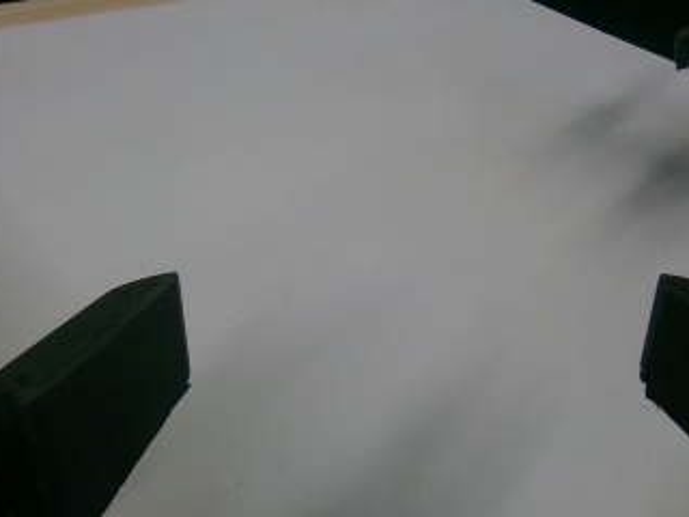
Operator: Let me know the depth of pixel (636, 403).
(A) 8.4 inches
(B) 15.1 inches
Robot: A
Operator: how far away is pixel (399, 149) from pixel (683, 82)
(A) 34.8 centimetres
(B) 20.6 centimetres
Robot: A
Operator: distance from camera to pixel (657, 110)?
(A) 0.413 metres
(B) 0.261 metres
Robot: A
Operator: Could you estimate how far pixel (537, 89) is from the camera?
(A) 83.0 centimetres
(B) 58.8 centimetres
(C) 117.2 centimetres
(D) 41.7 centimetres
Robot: D
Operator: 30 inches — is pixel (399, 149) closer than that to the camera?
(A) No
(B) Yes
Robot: B
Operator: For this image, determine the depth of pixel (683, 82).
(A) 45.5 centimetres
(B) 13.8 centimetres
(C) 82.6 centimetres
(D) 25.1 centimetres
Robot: A
